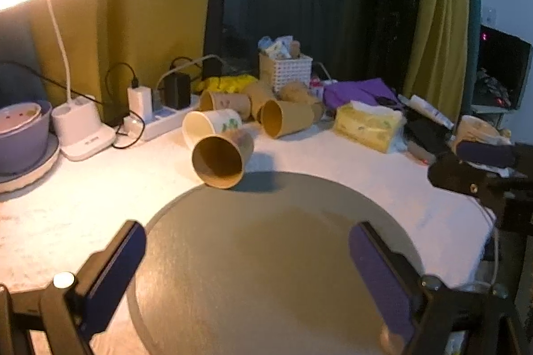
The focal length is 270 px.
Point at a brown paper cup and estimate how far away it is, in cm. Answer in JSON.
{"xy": [283, 117], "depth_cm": 45.8}
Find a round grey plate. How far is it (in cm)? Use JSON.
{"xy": [250, 302], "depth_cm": 21.7}
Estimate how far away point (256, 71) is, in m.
0.660
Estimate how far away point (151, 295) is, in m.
0.215
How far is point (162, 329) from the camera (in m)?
0.187
